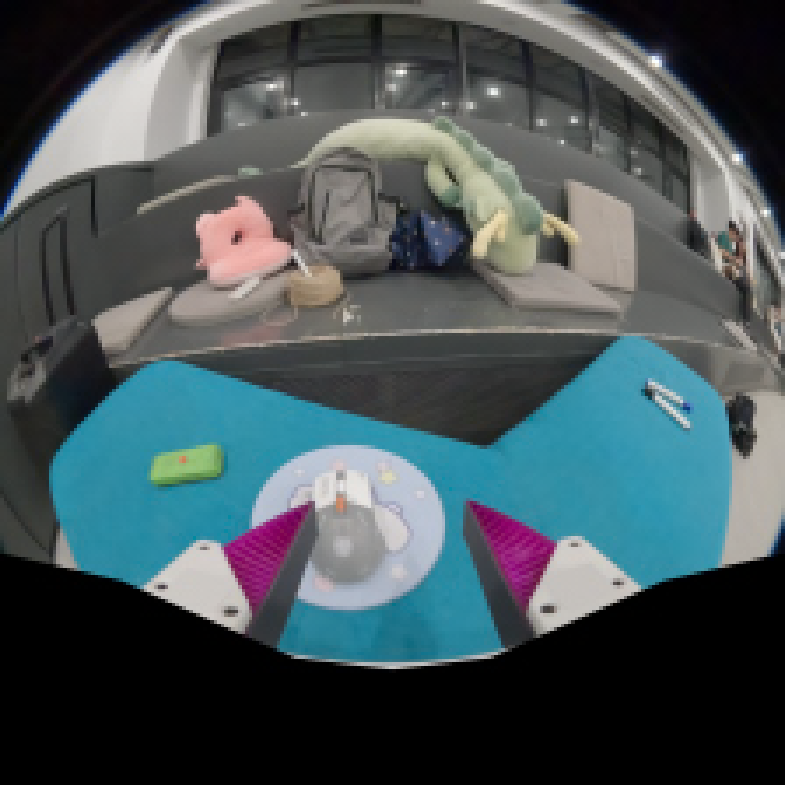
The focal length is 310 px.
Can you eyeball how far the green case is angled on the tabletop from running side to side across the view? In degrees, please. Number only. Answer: 19
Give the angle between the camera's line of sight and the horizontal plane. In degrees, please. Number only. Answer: 38
